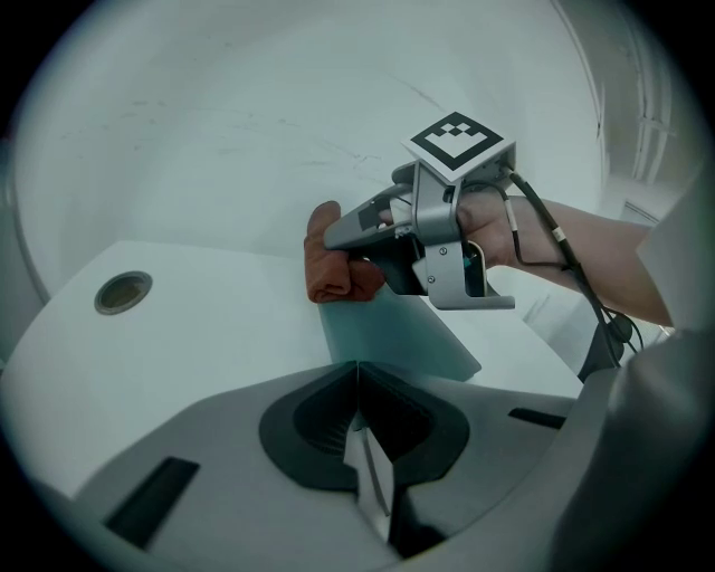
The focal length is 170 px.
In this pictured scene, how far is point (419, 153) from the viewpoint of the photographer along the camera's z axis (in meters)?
0.102

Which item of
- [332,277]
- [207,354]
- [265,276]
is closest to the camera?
[207,354]

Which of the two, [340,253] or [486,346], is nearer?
[340,253]

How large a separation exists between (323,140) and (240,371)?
276 millimetres

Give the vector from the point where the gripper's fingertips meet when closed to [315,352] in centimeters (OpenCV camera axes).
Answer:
(-4.5, 0.5, 2.8)

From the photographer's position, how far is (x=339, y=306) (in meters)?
0.178

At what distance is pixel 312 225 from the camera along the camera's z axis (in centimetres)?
21.3

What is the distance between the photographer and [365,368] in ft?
0.324

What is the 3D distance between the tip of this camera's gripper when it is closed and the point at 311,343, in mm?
60

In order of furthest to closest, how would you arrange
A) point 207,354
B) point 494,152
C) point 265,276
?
point 265,276 → point 207,354 → point 494,152

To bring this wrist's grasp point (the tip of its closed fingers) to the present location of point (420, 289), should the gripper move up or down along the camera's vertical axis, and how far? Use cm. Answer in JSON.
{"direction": "up", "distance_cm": 4.8}

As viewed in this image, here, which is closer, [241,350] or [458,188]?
[458,188]

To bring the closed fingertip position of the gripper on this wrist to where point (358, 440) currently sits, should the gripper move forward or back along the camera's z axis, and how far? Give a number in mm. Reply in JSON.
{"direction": "back", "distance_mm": 19}

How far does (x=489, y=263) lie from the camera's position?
0.115 metres

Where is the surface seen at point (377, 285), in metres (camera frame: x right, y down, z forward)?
(0.020, 0.001, 0.183)

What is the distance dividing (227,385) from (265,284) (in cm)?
12.0

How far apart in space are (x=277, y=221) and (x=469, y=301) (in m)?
0.253

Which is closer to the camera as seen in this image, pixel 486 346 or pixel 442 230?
pixel 442 230

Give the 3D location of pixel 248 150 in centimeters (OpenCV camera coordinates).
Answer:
(-14.4, -17.7, 16.3)

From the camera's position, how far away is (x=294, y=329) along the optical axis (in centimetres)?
14.9

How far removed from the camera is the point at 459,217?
106 millimetres

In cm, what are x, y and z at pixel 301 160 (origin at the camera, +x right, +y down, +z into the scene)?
(-7.8, -17.0, 19.3)

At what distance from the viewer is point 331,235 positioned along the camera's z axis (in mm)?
173

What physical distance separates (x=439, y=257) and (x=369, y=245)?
7.8 cm

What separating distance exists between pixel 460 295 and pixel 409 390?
0.240 feet

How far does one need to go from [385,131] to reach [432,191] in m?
0.193

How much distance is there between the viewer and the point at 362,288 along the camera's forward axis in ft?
0.593
